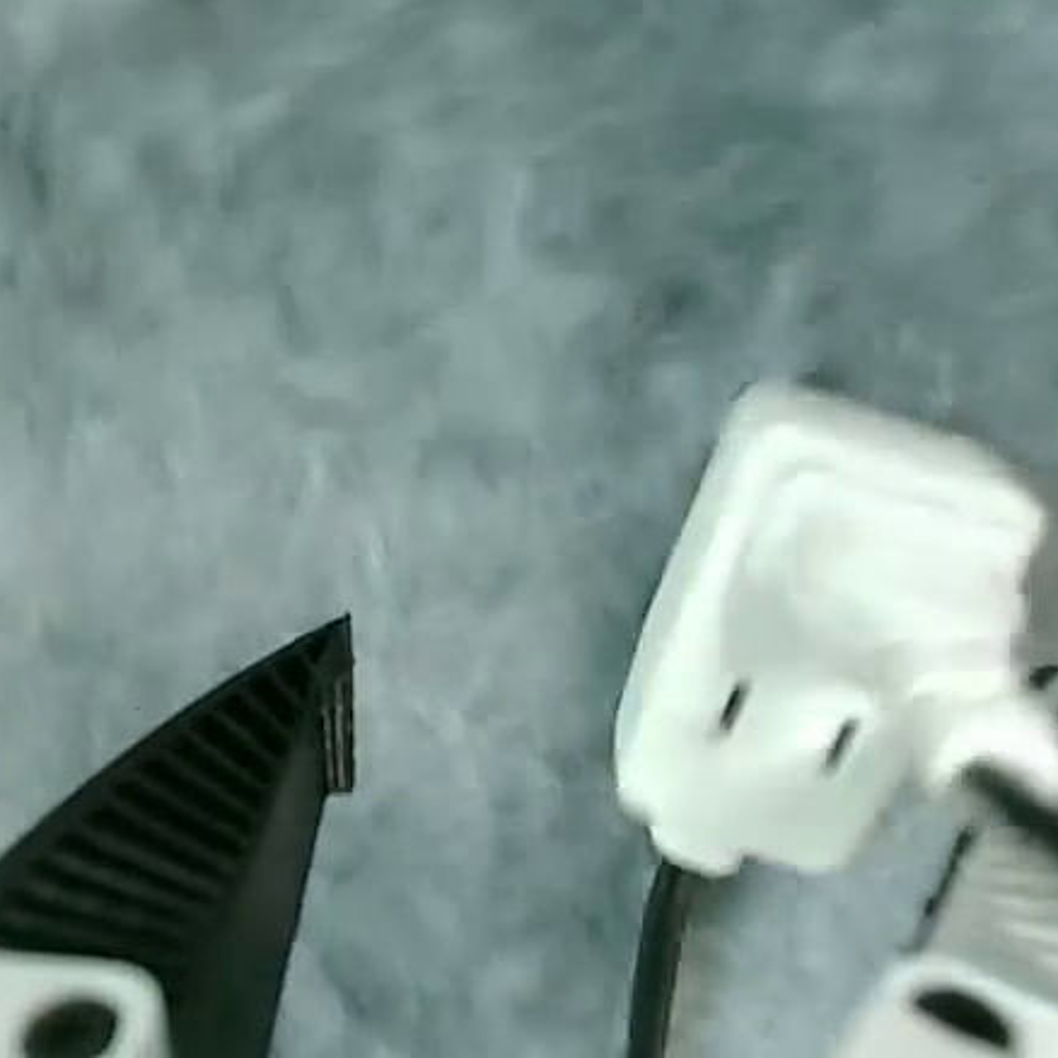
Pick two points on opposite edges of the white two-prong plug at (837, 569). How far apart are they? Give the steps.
Actual span ~ 5.3 cm
Edge pixels: (833, 398), (845, 864)
Span in pixels = sqrt((845 - 833)**2 + (864 - 398)**2) = 466 px
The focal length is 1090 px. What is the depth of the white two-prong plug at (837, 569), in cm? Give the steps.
Distance from the camera = focal length * actual span / span in pixels = 1090 * 5.3 / 466 = 12.4 cm
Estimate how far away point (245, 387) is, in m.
0.138
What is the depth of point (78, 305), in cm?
13.9
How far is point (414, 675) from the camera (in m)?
0.147
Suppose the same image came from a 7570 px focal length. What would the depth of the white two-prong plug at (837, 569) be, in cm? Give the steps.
Distance from the camera = focal length * actual span / span in pixels = 7570 * 5.3 / 466 = 86.1 cm
